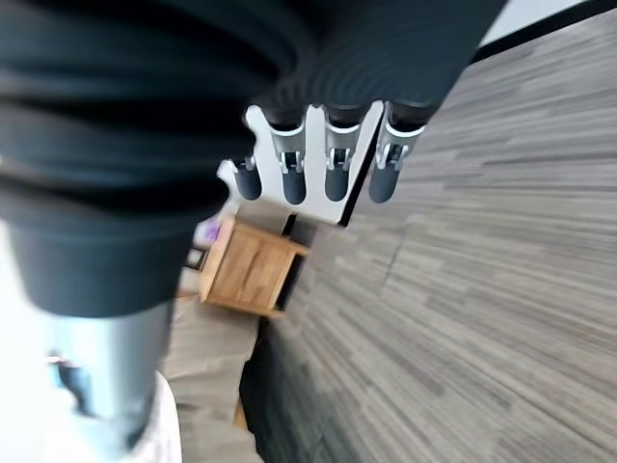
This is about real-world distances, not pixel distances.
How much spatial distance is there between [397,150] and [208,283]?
1283mm

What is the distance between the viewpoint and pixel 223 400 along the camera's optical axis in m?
0.874

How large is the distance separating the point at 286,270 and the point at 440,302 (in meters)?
0.723

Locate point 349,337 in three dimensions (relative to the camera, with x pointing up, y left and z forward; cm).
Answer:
(-30.0, -18.3, 100.5)

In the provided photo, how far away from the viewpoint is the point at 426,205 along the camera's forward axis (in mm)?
891

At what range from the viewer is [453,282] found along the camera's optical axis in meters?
0.751

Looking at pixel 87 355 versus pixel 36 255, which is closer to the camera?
pixel 36 255

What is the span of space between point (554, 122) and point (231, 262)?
3.543 feet

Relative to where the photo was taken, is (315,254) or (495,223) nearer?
(495,223)

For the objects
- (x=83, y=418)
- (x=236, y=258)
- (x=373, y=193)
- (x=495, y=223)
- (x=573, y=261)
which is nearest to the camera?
(x=83, y=418)

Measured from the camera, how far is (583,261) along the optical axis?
0.541 meters

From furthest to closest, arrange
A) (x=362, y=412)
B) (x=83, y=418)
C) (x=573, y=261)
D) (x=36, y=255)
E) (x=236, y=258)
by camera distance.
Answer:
(x=236, y=258), (x=362, y=412), (x=573, y=261), (x=83, y=418), (x=36, y=255)

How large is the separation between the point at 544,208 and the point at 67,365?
794 mm

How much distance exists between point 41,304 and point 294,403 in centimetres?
122.6

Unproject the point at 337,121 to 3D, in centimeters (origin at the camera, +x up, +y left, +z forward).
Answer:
(5.5, -1.9, 13.3)

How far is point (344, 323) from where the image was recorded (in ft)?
3.422

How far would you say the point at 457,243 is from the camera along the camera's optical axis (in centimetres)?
77.3

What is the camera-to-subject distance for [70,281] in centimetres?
7.1

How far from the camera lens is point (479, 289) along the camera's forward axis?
0.691 metres

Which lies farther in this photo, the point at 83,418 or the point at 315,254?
the point at 315,254

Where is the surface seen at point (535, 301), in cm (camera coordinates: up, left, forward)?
(-10.7, -46.7, 59.0)

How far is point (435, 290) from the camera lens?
78.8 centimetres

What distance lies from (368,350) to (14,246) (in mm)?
951
